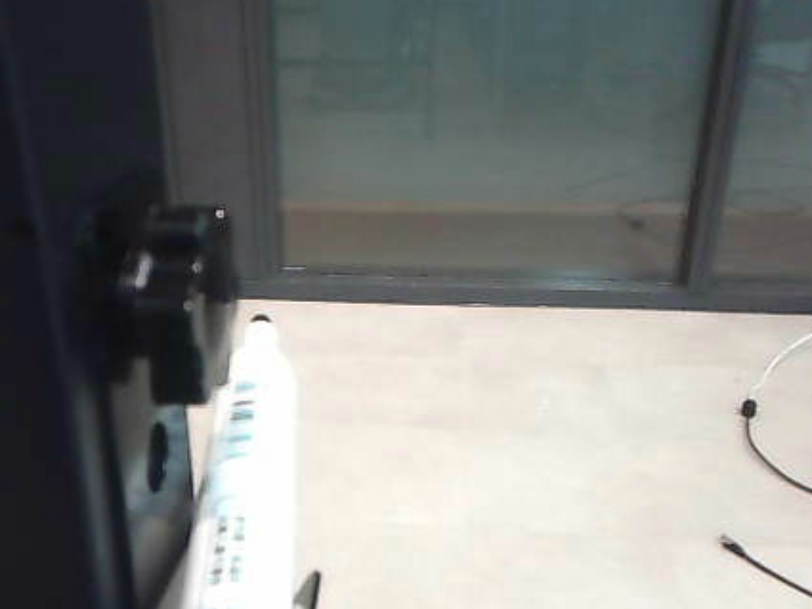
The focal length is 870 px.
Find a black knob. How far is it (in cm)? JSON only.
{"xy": [178, 272], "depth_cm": 9.0}
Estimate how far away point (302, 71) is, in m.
1.61
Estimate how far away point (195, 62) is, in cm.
158.3
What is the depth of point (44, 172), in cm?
7.7
